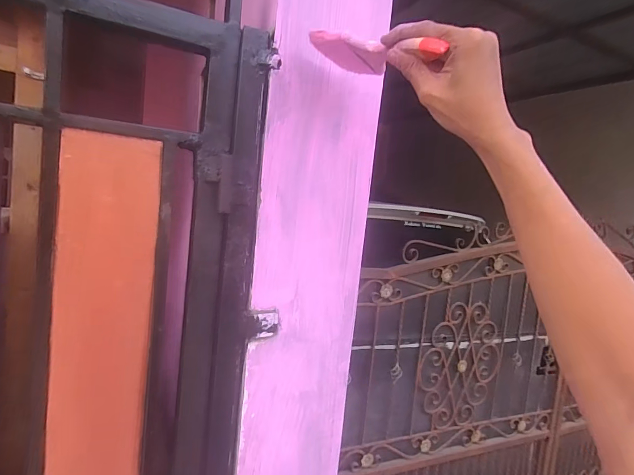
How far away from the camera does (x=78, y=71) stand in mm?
1176

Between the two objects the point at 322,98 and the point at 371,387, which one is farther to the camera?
the point at 371,387

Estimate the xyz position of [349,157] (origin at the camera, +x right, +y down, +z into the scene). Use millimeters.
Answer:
(46, -111, 521)

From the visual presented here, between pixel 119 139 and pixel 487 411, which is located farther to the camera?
pixel 487 411

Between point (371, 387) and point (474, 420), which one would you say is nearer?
point (371, 387)

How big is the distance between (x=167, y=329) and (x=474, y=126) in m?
0.406

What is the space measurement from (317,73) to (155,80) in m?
1.811

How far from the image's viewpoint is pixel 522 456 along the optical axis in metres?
2.020

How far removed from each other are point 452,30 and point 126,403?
0.524 m

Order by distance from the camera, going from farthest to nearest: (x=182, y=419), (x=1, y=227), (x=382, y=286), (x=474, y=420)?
(x=474, y=420), (x=382, y=286), (x=182, y=419), (x=1, y=227)

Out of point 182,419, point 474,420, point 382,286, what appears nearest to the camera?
point 182,419

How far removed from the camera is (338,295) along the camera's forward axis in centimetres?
53.9

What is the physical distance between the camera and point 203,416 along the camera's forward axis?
1.595ft

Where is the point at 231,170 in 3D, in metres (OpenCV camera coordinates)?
(-0.104, -0.081, 0.456)

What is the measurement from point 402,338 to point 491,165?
136.3 centimetres

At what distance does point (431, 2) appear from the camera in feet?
6.717

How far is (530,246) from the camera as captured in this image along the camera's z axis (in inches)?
12.05

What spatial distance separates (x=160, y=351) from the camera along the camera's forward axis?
18.02 inches

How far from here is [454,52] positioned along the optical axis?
306 millimetres

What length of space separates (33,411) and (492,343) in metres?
1.852

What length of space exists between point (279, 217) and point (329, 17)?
0.266 m

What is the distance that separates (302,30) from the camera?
467 mm

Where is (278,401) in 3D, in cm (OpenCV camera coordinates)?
(-5.3, 22.6, 51.5)
